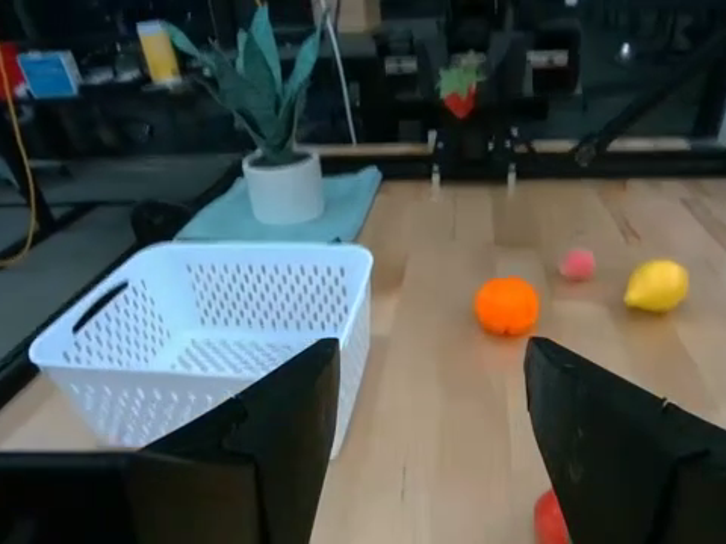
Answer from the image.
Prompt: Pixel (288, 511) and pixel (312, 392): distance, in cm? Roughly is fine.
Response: 2 cm

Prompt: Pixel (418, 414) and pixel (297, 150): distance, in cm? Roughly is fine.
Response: 41 cm

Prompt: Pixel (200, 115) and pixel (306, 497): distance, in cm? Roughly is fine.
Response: 371 cm

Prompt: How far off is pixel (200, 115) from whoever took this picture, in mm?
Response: 3447 mm

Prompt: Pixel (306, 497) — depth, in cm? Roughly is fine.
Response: 8 cm

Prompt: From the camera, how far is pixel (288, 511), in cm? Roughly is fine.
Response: 7 cm

